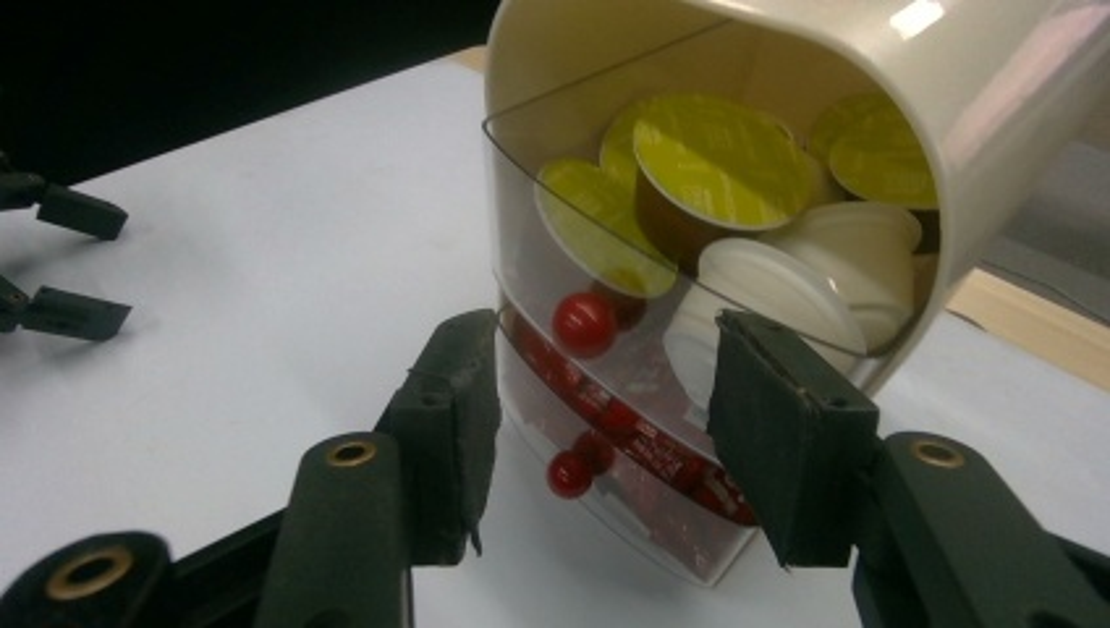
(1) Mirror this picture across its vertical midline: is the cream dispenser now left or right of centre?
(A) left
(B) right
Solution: (A) left
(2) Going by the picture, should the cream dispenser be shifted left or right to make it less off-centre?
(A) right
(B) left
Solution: (B) left
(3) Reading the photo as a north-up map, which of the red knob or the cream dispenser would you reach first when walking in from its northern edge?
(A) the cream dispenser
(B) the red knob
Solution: (A) the cream dispenser
